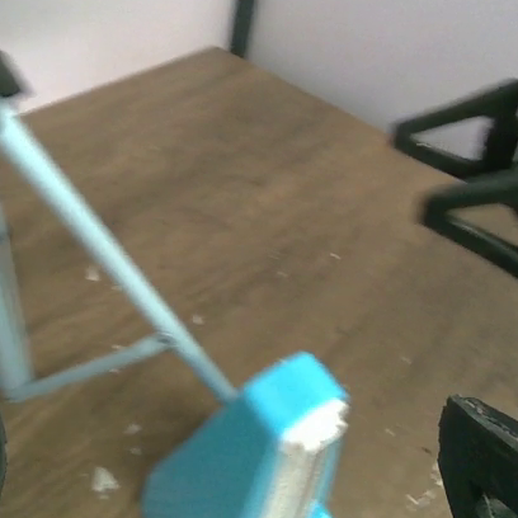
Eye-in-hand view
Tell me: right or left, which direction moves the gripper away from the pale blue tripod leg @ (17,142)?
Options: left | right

right

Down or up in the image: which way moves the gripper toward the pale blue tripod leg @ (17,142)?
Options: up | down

up

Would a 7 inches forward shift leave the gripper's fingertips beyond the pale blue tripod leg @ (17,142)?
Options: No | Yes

Yes

